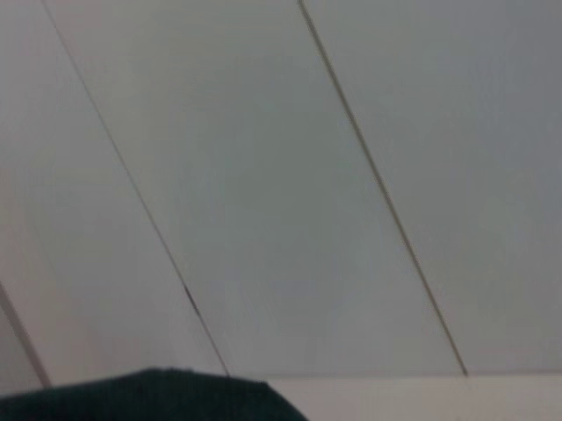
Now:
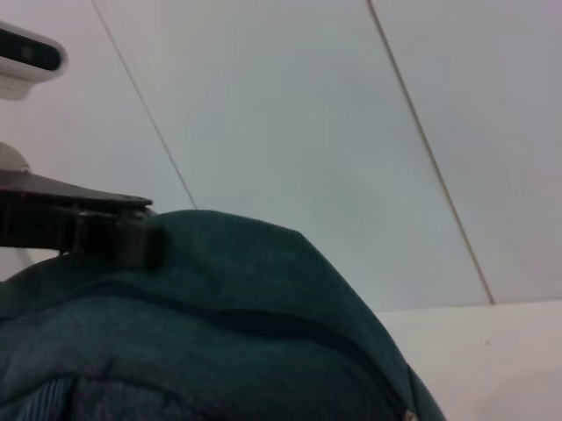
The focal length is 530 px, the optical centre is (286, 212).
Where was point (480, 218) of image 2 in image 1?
[450, 293]
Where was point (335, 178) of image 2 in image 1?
[309, 246]
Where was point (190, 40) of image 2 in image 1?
[168, 108]
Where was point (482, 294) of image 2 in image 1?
[455, 367]
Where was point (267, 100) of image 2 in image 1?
[243, 168]
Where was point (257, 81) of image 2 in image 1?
[233, 150]
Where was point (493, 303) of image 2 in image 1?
[465, 373]
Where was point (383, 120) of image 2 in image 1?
[354, 194]
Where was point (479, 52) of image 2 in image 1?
[443, 136]
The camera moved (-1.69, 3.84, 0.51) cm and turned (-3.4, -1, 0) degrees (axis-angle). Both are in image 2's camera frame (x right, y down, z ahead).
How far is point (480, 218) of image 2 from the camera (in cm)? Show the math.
In image 1: (450, 293)
Lens distortion: small
Corrected for the turn = (450, 293) rotated by (3.4, 1, 0) degrees = (459, 261)
Shift in y = 261 - 218 = 43 px
Pixels from centre = 261 - 212 = 49 px
Depth = (focal length * move down - pixels from centre * move ahead) / shift = (530 * 3.84 - 49 * 0.51) / 43 = (2035.2 - 24.99) / 43 = 2010.21 / 43 = 46.7 cm
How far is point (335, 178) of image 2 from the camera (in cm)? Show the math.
In image 1: (309, 246)
Lens distortion: small
Corrected for the turn = (309, 246) rotated by (3.4, 1, 0) degrees = (318, 215)
Shift in y = 215 - 178 = 37 px
Pixels from centre = 215 - 212 = 3 px
Depth = (focal length * move down - pixels from centre * move ahead) / shift = (530 * 3.84 - 3 * 0.51) / 37 = (2035.2 - 1.53) / 37 = 2033.67 / 37 = 55.0 cm
